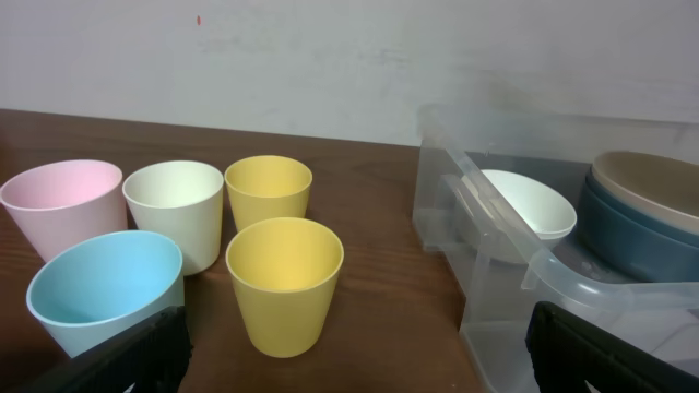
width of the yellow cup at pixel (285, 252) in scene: 6.8 cm
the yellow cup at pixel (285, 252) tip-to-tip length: 9.8 cm
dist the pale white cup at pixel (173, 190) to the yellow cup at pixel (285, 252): 13.4 cm
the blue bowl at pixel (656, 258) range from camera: 33.4 cm
